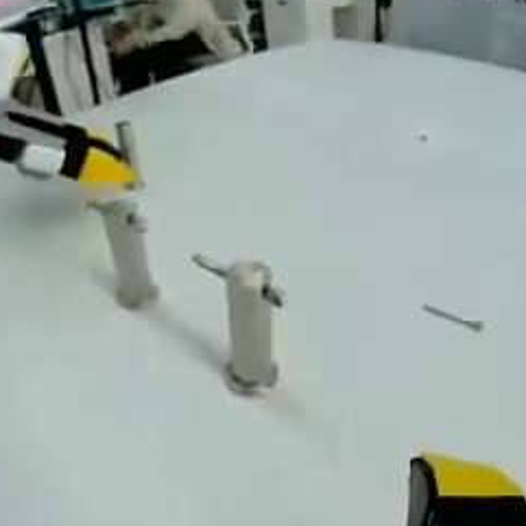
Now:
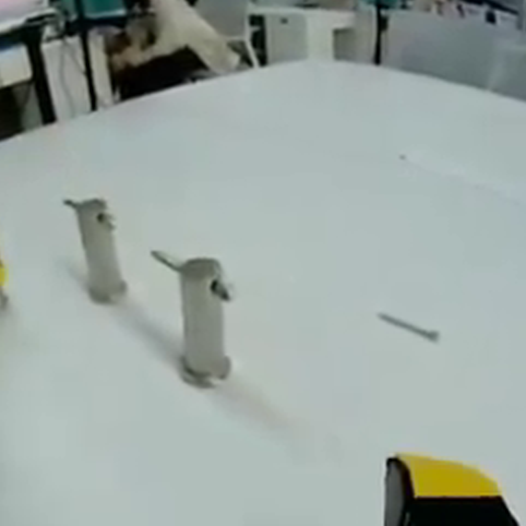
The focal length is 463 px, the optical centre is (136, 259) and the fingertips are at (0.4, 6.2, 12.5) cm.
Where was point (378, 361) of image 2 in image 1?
[425, 356]
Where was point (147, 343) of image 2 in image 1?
[187, 351]
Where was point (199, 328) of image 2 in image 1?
[247, 334]
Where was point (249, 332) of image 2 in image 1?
[293, 334]
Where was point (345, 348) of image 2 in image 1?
[391, 344]
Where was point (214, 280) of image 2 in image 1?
[265, 285]
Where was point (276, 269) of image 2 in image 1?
[313, 264]
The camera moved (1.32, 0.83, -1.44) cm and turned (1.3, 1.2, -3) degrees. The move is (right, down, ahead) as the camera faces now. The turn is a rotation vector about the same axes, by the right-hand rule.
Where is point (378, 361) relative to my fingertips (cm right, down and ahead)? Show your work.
Same point in image 1: (425, 356)
Lens distortion: too large to triangulate
Depth ≈ 22.1 cm
Right of the camera ≈ 13.0 cm
Down from the camera ≈ 5.5 cm
Offset = (right, down, depth) - fingertips = (13.0, 5.5, 22.1) - (0.4, 6.2, 12.5) = (12.6, -0.7, 9.6) cm
Would closing now pinch that exact spot? no
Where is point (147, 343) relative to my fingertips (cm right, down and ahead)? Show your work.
Same point in image 1: (187, 351)
Lens distortion: small
With the camera's turn undone = (187, 351) rotated by (-1.3, -1.2, 3) degrees = (172, 364)
Shift in x = 172 - 147 = 25 px
Pixels from centre = 172 - 136 = 36 px
Depth = (focal length · move right - pixels from centre · move ahead) / shift = (463 · 1.32 - 36 · (-1.44)) / 25 = (611.16 - (-51.84)) / 25 = 663 / 25 = 26.5 cm
Right of the camera = (x - centre x) · depth / focal length = (147 - 136) · 26.5 / 463 = 0.6 cm
Down from the camera = (y - centre y) · depth / focal length = (343 - 259) · 26.5 / 463 = 4.8 cm
Offset = (right, down, depth) - fingertips = (0.6, 4.8, 26.5) - (0.4, 6.2, 12.5) = (0.2, -1.4, 14.0) cm
Would closing now pinch that exact spot? no
